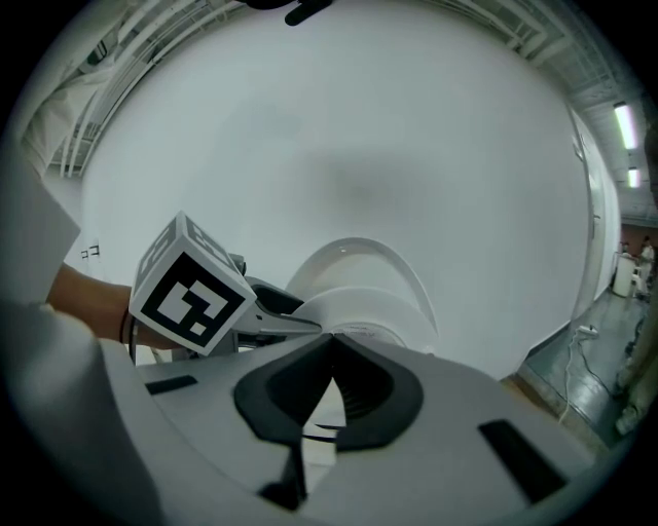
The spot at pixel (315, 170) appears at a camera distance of 38.6 cm.
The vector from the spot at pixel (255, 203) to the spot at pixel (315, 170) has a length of 19.6 cm.
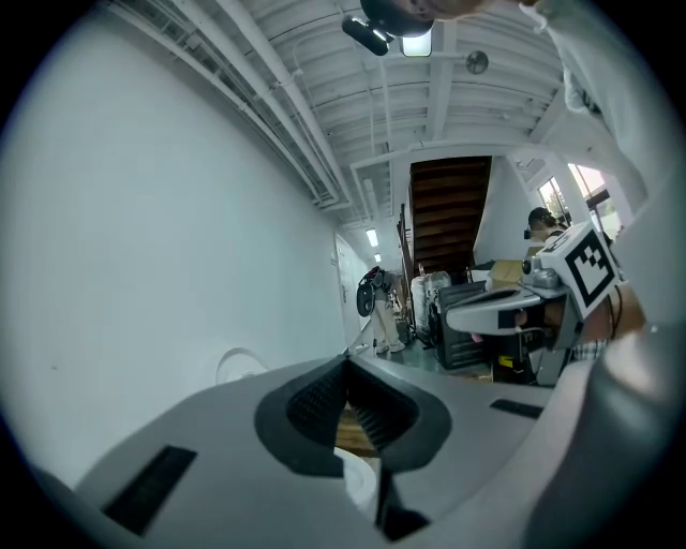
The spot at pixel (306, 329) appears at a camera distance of 141.7 cm.
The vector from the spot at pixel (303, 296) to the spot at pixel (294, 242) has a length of 51.8 cm.
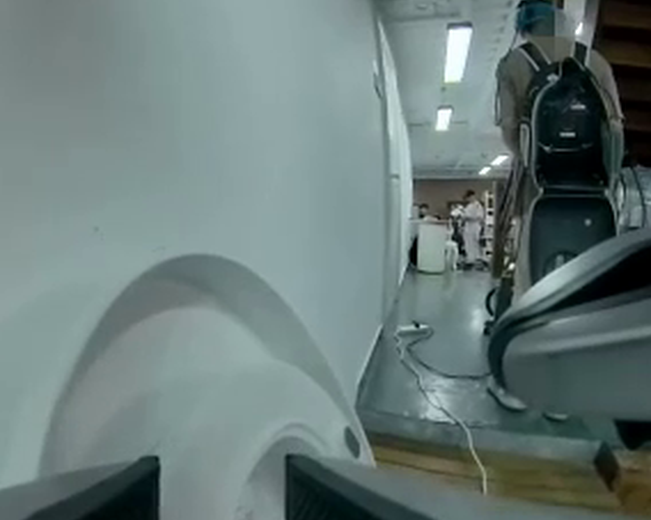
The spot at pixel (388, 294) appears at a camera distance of 256.9 cm.
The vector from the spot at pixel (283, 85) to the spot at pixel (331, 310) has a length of 54.9 cm.
